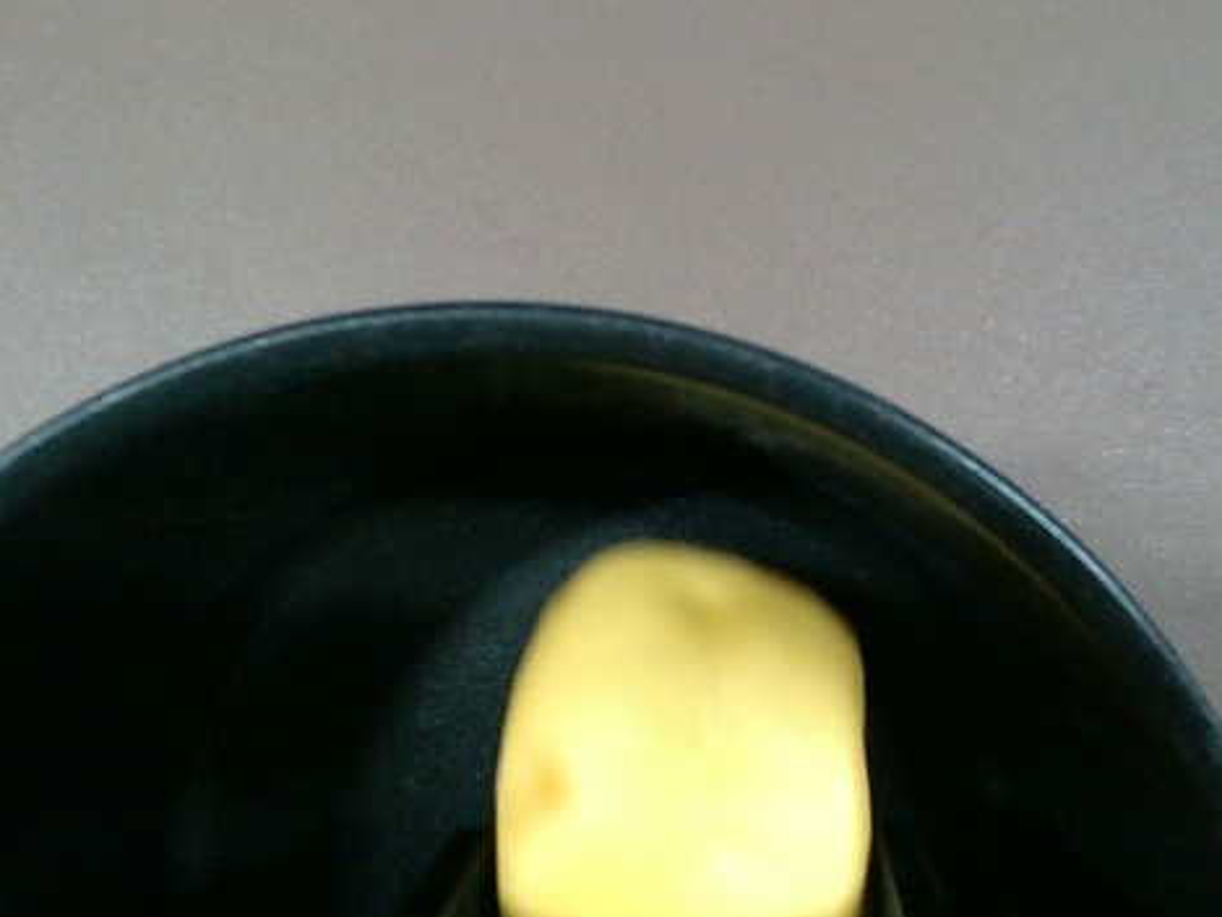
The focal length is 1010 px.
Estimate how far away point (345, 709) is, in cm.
17.3
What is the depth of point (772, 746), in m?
0.132
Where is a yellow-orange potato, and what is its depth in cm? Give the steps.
Position in the image: (676, 840)
Edge pixels: (496, 832), (871, 832)
Apparent size = 871 − 496 = 375 px
Actual size ≈ 4.9 cm
Depth = focal length × actual size / apparent size = 1010 × 4.9 / 375 = 13.2 cm
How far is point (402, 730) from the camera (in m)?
0.176
